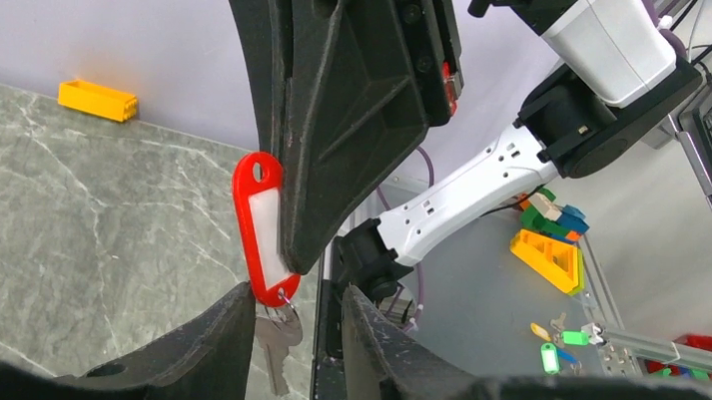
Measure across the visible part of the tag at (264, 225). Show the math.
Actual size ≈ 4.8 cm
Opposite edges: (252, 152), (278, 306)
Size in pixels = √((278 − 252)² + (306 − 152)²) = 156 px
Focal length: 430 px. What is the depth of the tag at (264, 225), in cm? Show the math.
Distance from the camera = focal length × actual size ÷ size in pixels = 430 × 4.8 ÷ 156 = 13.2 cm
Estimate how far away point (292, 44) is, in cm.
13.7
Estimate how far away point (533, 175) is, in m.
0.42
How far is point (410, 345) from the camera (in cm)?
9.3
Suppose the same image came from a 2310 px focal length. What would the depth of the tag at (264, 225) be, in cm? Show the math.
Distance from the camera = focal length × actual size ÷ size in pixels = 2310 × 4.8 ÷ 156 = 71.1 cm
